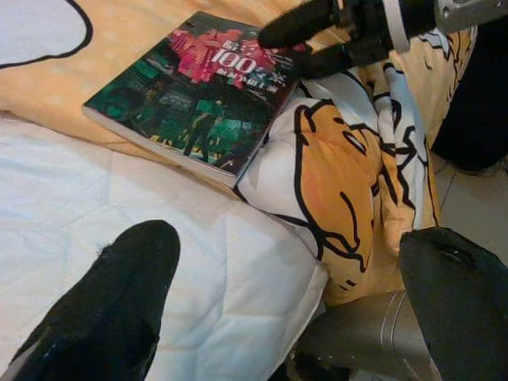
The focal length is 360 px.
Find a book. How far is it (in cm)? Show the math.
Pixel: (199, 87)
Edges: (145, 54), (272, 119)
Apparent size = sqrt((272 - 145)**2 + (119 - 54)**2) = 143 px
Real size ~ 12.6 cm
Distance from the camera = focal length * real size / apparent size = 360 * 12.6 / 143 = 31.7 cm
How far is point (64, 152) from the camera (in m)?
0.279
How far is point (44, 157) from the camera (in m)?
0.274
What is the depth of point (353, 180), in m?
0.330
